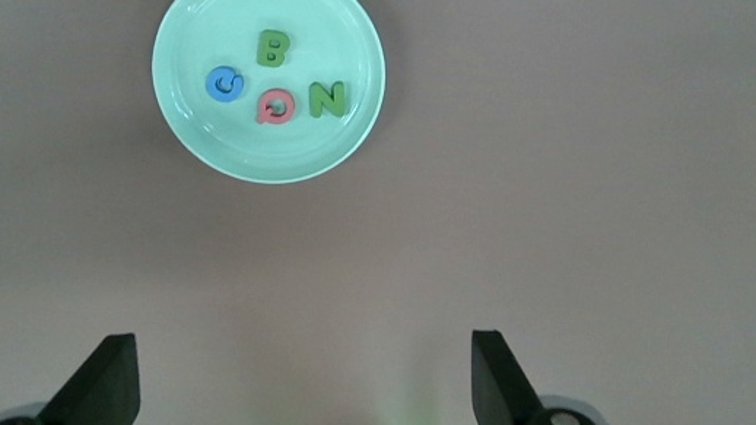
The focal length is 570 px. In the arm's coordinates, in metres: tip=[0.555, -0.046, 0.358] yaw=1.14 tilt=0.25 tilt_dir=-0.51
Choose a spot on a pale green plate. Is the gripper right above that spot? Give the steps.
Pale green plate: pixel (200, 24)
Spot straight below the gripper: (333, 56)
Error right in the picture ~ -0.113 m
Error up in the picture ~ 0.031 m
Picture right, in the arm's axes = (cos(yaw), sin(yaw)) = (cos(1.14), sin(1.14)) = (0.418, 0.909)
Picture up, in the arm's axes = (-sin(yaw), cos(yaw)) = (-0.909, 0.418)
Move = error right * picture right + error up * picture up = -0.113 * (0.418, 0.909) + 0.031 * (-0.909, 0.418) = (-0.075, -0.090) m
Target = tip + move = (0.555, -0.046) + (-0.075, -0.090) = (0.480, -0.136) m
Distance to move = sqrt((-0.075)**2 + (-0.090)**2) = 0.117 m
Lined up (within 0.02 m)? 0.117 >= 0.02, so no
